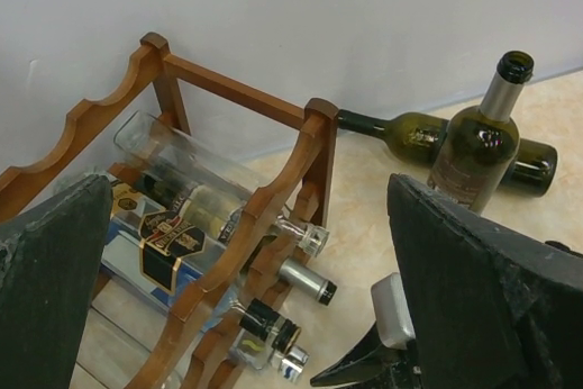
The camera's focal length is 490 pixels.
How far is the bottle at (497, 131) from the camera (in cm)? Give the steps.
True span ≈ 6.5 cm
Opposite edges: (462, 111), (518, 143)
Span in the image = √((518 − 462)² + (143 − 111)²) = 64 px
Depth = focal length × true span / span in the image = 490 × 6.5 / 64 = 49.8 cm
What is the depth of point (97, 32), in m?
0.53
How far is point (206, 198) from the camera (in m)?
0.58
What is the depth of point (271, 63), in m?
0.64
